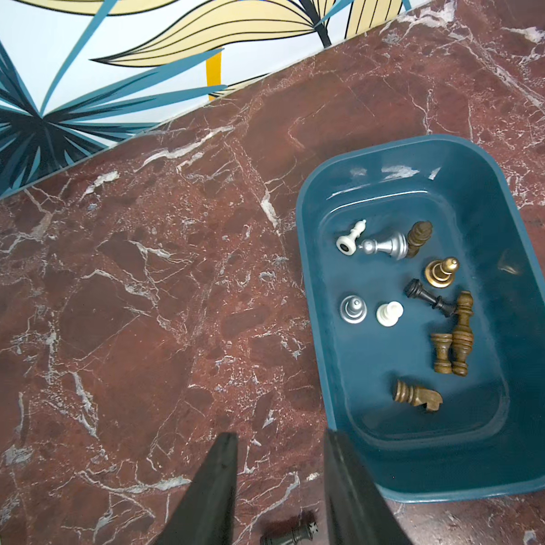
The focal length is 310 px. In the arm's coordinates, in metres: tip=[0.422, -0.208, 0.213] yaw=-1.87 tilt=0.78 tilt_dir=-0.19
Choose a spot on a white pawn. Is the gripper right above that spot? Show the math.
White pawn: at (344, 241)
Going straight down, the gripper lands at: (304, 397)
Gap right in the picture ≈ 0.043 m
Gap up in the picture ≈ 0.133 m
Picture right, in the arm's axes = (cos(yaw), sin(yaw)) = (cos(-1.87), sin(-1.87)) = (-0.295, -0.956)
Picture up, in the arm's axes = (-sin(yaw), cos(yaw)) = (0.956, -0.295)
Move = gap right × picture right + gap up × picture up = 0.043 × (-0.295, -0.956) + 0.133 × (0.956, -0.295) = (0.114, -0.080) m
New position = tip + move = (0.422, -0.208) + (0.114, -0.080) = (0.536, -0.288) m
Distance to move = √(0.114² + (-0.080)²) = 0.139 m
Lined up (within 0.02 m)? 0.139 ≥ 0.02, so no
